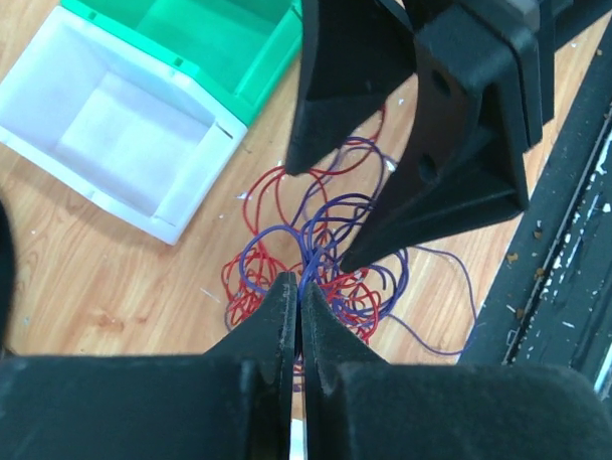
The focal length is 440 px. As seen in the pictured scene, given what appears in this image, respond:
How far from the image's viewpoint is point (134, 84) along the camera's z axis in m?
0.419

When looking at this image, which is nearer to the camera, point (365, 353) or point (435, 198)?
point (365, 353)

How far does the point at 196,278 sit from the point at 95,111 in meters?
0.196

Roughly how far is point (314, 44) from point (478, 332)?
28.6 cm

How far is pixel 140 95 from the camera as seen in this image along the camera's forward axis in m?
0.420

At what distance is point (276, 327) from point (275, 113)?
33.9cm

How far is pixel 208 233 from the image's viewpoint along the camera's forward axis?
0.393 metres

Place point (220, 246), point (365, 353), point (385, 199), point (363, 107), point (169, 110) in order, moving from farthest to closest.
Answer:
point (169, 110), point (220, 246), point (363, 107), point (385, 199), point (365, 353)

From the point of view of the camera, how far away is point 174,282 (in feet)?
1.272

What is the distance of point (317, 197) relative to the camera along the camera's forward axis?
15.28 inches

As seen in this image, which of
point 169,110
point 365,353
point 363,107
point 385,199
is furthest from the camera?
point 169,110

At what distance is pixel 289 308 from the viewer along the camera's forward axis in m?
0.110

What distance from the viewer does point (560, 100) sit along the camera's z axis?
15.26 inches

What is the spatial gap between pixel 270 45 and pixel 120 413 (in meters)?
0.380

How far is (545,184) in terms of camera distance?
1.248 ft

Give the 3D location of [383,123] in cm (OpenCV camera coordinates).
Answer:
(7.0, -9.7, 39.7)

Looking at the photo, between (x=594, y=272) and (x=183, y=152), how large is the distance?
37.4 cm

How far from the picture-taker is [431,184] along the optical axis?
0.135m

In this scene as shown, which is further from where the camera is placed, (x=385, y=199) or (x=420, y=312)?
(x=420, y=312)

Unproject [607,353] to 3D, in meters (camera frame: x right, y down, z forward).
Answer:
(0.240, 0.099, 0.344)

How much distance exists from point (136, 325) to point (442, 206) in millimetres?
313

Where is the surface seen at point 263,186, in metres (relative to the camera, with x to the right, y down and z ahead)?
(-0.039, -0.039, 0.394)

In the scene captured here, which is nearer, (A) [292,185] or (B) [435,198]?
(B) [435,198]
